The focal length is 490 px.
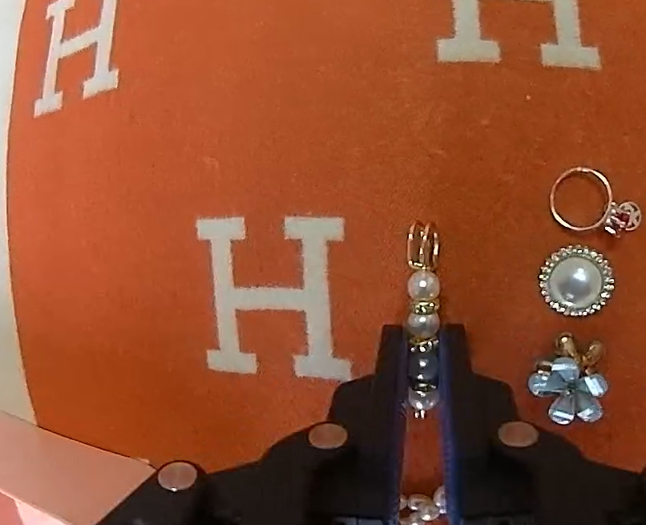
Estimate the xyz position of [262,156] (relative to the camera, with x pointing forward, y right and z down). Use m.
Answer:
(0.138, -0.018, -0.030)

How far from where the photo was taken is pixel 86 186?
0.519ft

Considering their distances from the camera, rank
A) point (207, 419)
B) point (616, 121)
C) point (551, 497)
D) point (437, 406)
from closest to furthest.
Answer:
point (551, 497)
point (616, 121)
point (437, 406)
point (207, 419)

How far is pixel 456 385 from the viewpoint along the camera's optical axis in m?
0.10

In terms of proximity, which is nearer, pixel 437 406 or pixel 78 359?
pixel 437 406

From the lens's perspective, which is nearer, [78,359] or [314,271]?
[314,271]

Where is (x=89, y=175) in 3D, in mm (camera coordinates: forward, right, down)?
(157, -83, -27)

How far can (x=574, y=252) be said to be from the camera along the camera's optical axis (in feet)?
0.37

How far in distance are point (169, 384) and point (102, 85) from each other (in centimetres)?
10.2

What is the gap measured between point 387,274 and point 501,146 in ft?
0.15

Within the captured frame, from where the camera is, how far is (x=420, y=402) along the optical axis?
130mm

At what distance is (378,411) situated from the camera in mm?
92

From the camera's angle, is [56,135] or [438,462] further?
[56,135]

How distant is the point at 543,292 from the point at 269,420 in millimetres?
90

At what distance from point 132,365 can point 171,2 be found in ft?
0.40

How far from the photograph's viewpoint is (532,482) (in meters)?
0.07

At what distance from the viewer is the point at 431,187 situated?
0.415 ft

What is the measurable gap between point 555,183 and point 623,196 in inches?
0.79

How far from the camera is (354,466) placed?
0.264 feet

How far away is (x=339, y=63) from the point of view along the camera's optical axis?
12.9 centimetres

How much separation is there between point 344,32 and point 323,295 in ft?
0.24

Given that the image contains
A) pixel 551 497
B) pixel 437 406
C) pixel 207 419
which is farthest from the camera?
pixel 207 419

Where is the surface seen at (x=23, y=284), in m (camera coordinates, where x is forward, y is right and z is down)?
(0.174, -0.123, 0.013)
